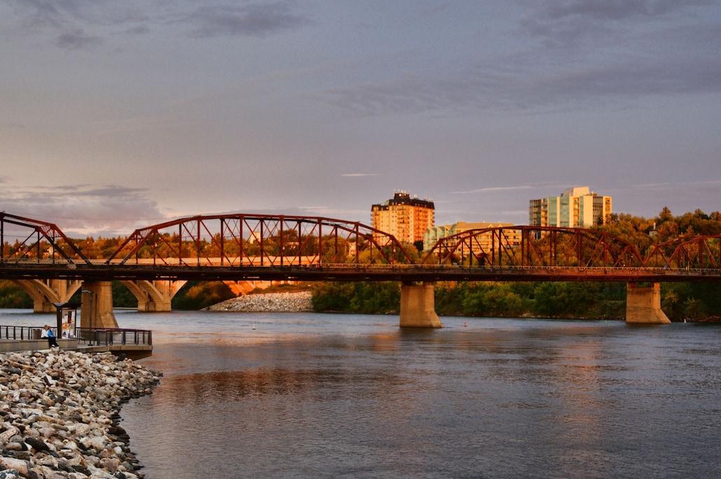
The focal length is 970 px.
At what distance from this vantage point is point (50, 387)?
1560 inches

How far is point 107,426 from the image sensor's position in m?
34.2

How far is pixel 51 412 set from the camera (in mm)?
33037

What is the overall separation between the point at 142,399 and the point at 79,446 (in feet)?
59.9

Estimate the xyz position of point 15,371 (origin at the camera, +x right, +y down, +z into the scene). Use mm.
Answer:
(-14299, 5503, 40562)

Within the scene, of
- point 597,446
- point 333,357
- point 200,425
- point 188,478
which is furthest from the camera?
point 333,357

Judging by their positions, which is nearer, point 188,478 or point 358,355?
point 188,478

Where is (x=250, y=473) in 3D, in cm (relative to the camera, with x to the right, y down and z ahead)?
(-294, 626, 2573)

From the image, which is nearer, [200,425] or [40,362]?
[200,425]

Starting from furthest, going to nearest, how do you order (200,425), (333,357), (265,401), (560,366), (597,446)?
1. (333,357)
2. (560,366)
3. (265,401)
4. (200,425)
5. (597,446)

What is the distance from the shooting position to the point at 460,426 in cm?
3488

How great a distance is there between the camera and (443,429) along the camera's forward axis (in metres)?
34.1

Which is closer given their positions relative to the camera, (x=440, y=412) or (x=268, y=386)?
(x=440, y=412)

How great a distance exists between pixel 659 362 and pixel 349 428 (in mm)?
40653

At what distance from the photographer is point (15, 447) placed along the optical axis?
2205 centimetres

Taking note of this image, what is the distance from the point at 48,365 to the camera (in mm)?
46307

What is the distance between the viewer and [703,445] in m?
30.0

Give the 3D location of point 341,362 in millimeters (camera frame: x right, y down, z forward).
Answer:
(-1361, 8948, 69994)

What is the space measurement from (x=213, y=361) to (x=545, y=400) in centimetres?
3359

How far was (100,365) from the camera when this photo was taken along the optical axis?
175ft

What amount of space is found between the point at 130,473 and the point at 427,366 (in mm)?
42702

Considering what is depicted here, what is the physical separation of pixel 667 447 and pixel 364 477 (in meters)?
10.8

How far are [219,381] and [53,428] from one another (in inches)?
1028
